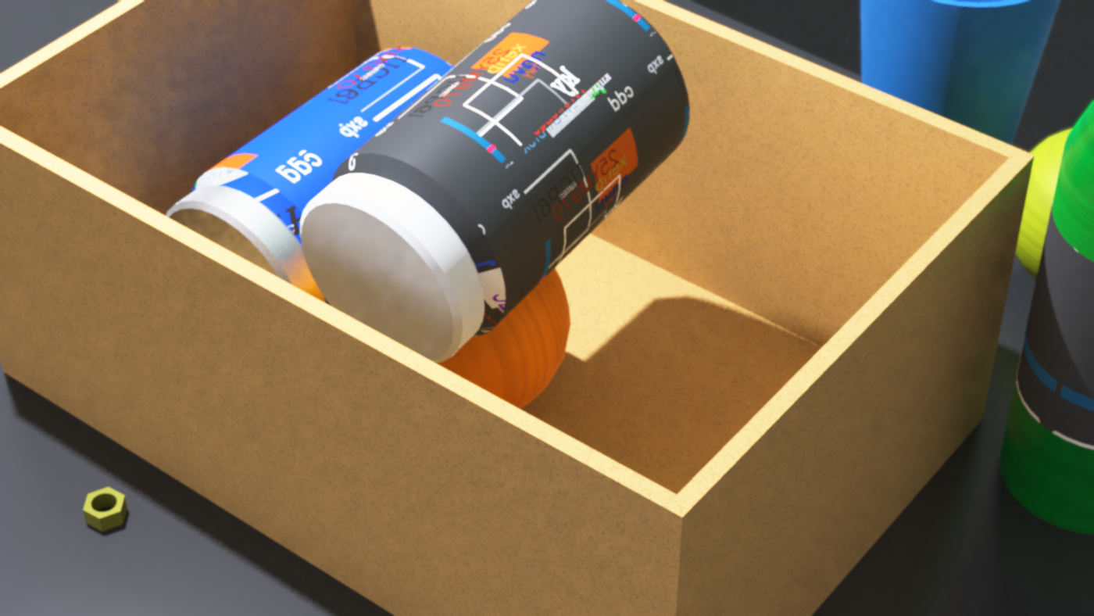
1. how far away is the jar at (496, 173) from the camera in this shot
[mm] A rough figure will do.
~641 mm
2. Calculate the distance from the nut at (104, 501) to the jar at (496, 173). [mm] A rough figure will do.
~193 mm
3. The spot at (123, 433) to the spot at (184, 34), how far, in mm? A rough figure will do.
~149 mm
